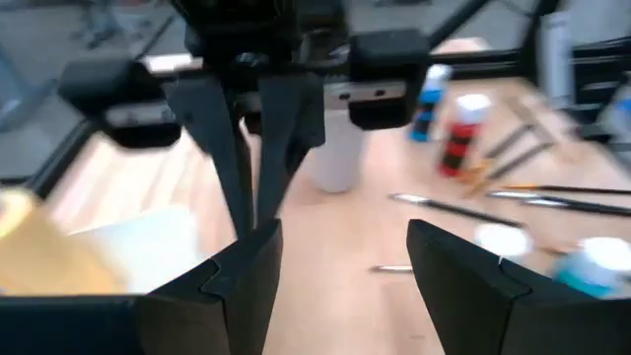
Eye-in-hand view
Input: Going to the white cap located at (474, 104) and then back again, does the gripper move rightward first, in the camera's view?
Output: yes
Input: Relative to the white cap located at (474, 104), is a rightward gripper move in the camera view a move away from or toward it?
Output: toward
